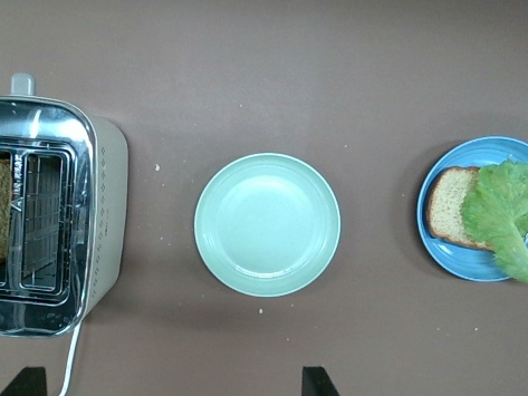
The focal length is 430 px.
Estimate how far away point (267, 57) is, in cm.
59.0
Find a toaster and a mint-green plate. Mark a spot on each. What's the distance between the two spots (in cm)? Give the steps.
Toaster: pixel (39, 219), depth ≈ 46.1 cm
Mint-green plate: pixel (267, 225), depth ≈ 60.7 cm
Offset across the image ≈ 26.5 cm
Depth offset = 60.7 - 46.1 = 14.6 cm
Distance = sqrt(offset across the image^2 + depth offset^2) = sqrt(26.5^2 + 14.6^2) = 30.3 cm
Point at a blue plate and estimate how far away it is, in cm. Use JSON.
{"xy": [486, 263], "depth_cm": 59.9}
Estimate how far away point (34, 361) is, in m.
0.646
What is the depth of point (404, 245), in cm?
61.3
